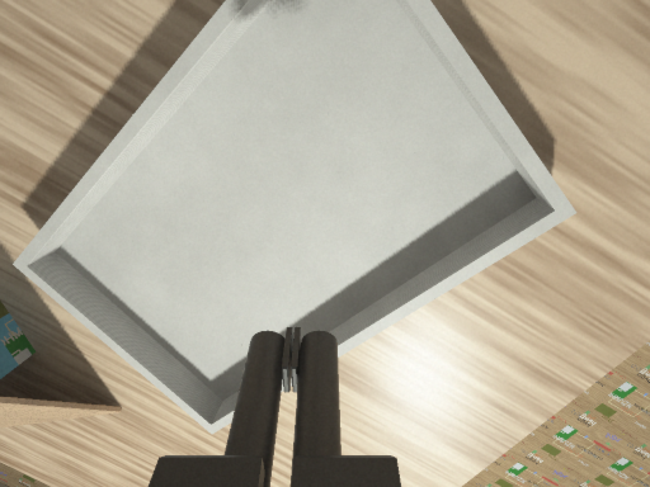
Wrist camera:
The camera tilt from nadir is 24°.
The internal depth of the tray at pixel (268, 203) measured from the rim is 2.2 cm.
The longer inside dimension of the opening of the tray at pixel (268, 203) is 25.4 cm.
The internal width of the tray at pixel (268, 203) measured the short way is 15.9 cm.
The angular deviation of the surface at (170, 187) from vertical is 90°.
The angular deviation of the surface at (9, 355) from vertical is 0°.
